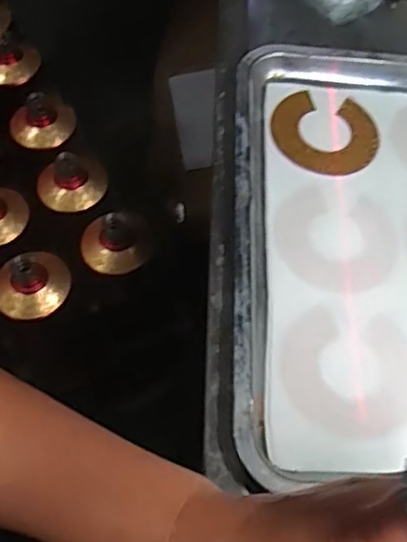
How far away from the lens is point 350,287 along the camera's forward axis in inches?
16.47

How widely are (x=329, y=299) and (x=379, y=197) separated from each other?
9.6 cm

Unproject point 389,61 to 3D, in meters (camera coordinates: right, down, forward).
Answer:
(0.154, -0.173, 0.504)

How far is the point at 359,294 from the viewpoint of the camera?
415 mm

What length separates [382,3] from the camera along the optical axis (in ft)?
1.854

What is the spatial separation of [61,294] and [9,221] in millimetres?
104

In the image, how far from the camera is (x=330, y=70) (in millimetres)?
503

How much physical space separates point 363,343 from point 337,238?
0.078 m

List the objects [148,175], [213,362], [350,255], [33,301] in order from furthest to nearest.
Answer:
[148,175] → [33,301] → [350,255] → [213,362]

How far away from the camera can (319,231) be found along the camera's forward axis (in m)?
0.440

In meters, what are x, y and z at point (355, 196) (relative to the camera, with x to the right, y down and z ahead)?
(0.112, -0.055, 0.457)

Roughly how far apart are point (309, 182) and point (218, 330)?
137mm

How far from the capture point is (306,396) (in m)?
0.384

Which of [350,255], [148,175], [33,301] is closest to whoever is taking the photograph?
[350,255]

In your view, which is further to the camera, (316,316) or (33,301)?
(33,301)

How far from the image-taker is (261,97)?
492mm

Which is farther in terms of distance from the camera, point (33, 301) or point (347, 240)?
point (33, 301)

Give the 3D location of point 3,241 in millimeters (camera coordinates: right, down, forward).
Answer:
(-207, -32, 673)

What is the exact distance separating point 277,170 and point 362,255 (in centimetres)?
8.9

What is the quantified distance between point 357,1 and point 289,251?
0.924 feet

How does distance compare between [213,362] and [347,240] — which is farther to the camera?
[347,240]

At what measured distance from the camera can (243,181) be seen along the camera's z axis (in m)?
0.440

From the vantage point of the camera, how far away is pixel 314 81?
1.653ft
